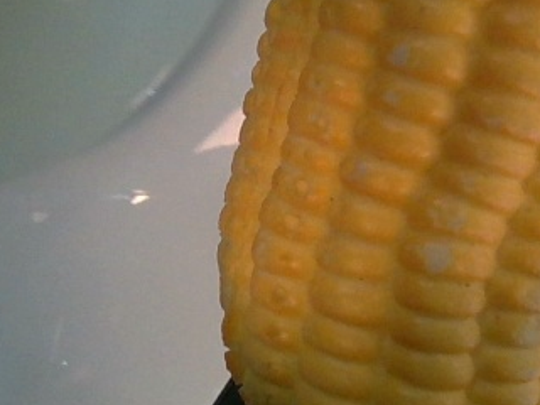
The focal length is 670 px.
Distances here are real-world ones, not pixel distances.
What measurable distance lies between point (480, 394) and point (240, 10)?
0.690ft

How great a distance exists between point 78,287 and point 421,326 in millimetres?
229

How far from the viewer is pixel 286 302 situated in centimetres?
6.9

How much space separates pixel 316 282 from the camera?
6.8 cm

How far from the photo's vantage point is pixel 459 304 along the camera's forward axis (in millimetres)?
64

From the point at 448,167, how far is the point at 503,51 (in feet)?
0.039

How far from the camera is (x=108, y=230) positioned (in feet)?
0.886

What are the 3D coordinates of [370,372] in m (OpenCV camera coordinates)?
(0.010, 0.017, 0.067)

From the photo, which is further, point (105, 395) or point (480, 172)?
point (105, 395)

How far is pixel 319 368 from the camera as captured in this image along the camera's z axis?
68mm

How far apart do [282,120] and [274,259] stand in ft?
0.048

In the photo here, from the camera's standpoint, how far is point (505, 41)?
0.061 metres

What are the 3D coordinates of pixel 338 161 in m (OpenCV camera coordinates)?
(0.007, -0.004, 0.067)

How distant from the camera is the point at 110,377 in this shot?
0.269 m

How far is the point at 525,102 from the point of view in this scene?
0.202 ft

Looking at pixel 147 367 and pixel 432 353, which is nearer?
pixel 432 353

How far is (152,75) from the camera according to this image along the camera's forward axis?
22.6 cm

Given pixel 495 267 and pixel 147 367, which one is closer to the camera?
pixel 495 267

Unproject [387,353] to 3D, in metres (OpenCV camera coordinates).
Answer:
(0.012, 0.015, 0.066)

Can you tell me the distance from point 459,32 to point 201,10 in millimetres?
171
